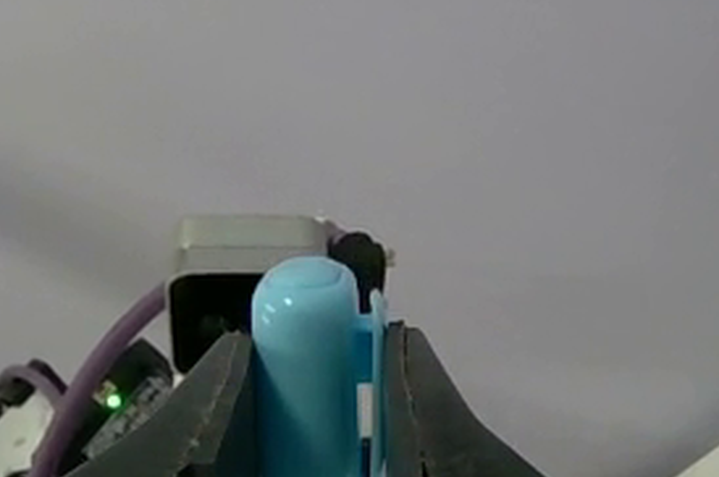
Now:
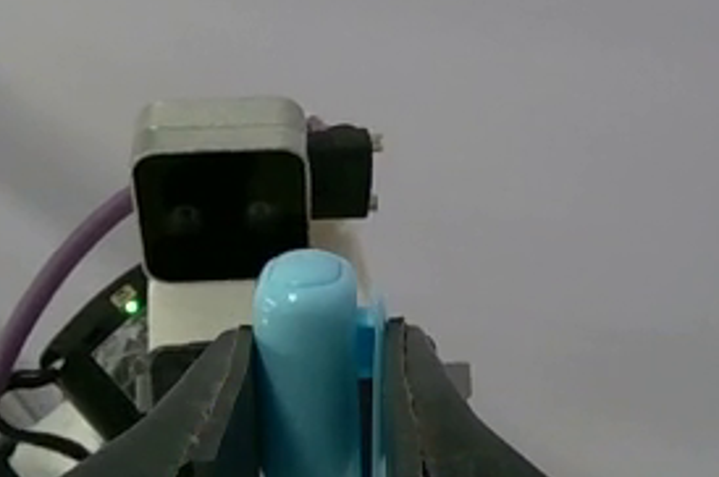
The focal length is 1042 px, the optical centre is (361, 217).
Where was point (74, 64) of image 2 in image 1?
out of view
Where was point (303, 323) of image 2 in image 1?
moved
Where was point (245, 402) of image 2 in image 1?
on the gripper
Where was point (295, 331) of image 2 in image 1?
moved
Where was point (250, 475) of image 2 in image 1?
on the gripper
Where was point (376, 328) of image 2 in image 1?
on the gripper
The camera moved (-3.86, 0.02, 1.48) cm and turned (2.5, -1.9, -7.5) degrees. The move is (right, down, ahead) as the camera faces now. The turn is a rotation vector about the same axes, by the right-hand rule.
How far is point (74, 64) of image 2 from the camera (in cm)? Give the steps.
In image 1: out of view, so can't triangulate
Depth ≈ 73.5 cm
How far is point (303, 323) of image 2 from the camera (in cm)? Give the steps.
In image 1: it moved, so can't triangulate
Depth ≈ 12.9 cm
